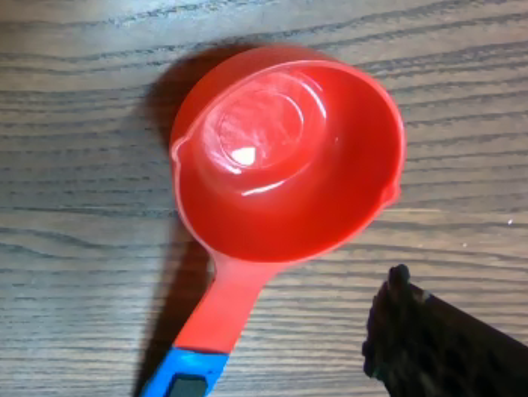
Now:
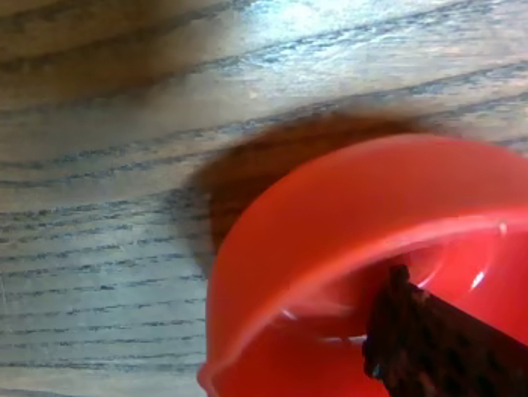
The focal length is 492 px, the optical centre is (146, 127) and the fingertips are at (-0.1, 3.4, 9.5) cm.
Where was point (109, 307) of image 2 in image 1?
[103, 164]
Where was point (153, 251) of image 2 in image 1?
[135, 124]
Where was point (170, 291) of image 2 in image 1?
[143, 154]
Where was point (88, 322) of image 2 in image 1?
[88, 175]
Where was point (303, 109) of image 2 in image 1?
[229, 39]
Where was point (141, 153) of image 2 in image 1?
[137, 57]
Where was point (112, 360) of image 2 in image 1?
[100, 206]
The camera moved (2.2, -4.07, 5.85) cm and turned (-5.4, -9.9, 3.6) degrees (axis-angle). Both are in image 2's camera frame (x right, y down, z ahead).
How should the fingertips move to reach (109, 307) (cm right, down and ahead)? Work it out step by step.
In image 1: (103, 164)
Lens distortion: small
Corrected for the turn = (103, 164) rotated by (5.4, 9.9, -3.6) degrees = (189, 117)
Shift in y = 117 - 307 = -190 px
Pixels from centre = 117 - 127 = -10 px
Depth = (focal length * move down - pixels from centre * move ahead) / shift = (492 * (-4.07) - (-10) * 5.85) / (-190) = (-2002.44 - (-58.5)) / (-190) = -1943.94 / (-190) = 10.2 cm
Right of the camera = (x - centre x) * depth / focal length = (109 - 146) * 10.2 / 492 = -0.8 cm
Down from the camera = (y - centre y) * depth / focal length = (307 - 127) * 10.2 / 492 = 3.7 cm
From the fingertips = (right, down, depth) - fingertips = (-0.8, 3.7, 10.2) - (-0.1, 3.4, 9.5) = (-0.7, 0.3, 0.7) cm
Between the fingers? yes
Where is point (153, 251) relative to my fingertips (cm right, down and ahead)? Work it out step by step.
In image 1: (135, 124)
Lens distortion: small
Corrected for the turn = (135, 124) rotated by (5.4, 9.9, -3.6) degrees = (219, 75)
Shift in y = 75 - 251 = -176 px
Pixels from centre = 75 - 127 = -52 px
Depth = (focal length * move down - pixels from centre * move ahead) / shift = (492 * (-4.07) - (-52) * 5.85) / (-176) = (-2002.44 - (-304.2)) / (-176) = -1698.24 / (-176) = 9.6 cm
Right of the camera = (x - centre x) * depth / focal length = (153 - 146) * 9.6 / 492 = 0.1 cm
Down from the camera = (y - centre y) * depth / focal length = (251 - 127) * 9.6 / 492 = 2.4 cm
From the fingertips = (right, down, depth) - fingertips = (0.1, 2.4, 9.6) - (-0.1, 3.4, 9.5) = (0.2, -1.0, 0.1) cm
Between the fingers? maybe
